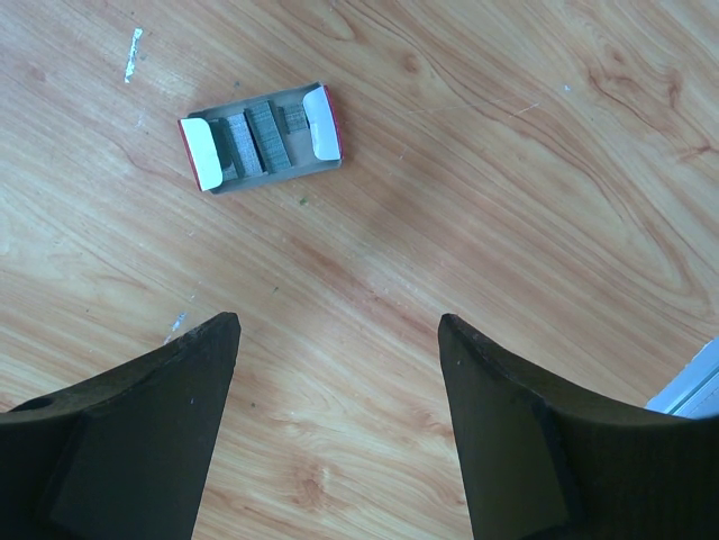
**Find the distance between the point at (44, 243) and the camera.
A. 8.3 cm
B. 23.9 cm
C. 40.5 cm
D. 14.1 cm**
B

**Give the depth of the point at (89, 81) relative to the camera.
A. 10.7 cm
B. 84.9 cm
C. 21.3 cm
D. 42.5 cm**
C

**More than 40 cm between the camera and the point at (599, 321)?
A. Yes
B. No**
B

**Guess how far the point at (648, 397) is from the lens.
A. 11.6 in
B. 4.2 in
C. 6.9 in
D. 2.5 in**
A

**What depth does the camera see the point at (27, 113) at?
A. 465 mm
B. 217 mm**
B

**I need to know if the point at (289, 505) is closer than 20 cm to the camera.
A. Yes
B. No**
B

